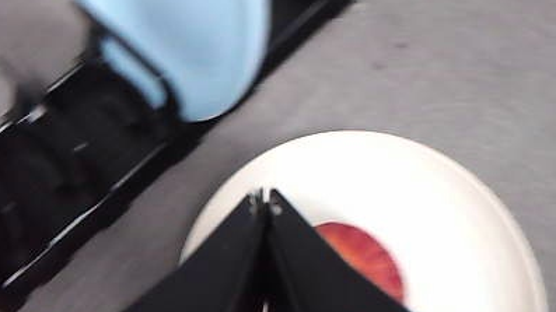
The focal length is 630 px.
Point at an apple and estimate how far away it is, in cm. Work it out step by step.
Position in the image: (369, 256)
Edges: (329, 222), (405, 288)
Size in the image = √((405 − 329)² + (288 − 222)²) = 101 px
Physical size ≈ 5.1 cm
Depth = focal length × physical size ÷ size in the image = 630 × 5.1 ÷ 101 = 31.8 cm
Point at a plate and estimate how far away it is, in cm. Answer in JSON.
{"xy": [450, 223], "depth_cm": 37.8}
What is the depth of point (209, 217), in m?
0.396
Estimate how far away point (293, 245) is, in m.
0.103
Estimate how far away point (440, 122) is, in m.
0.432
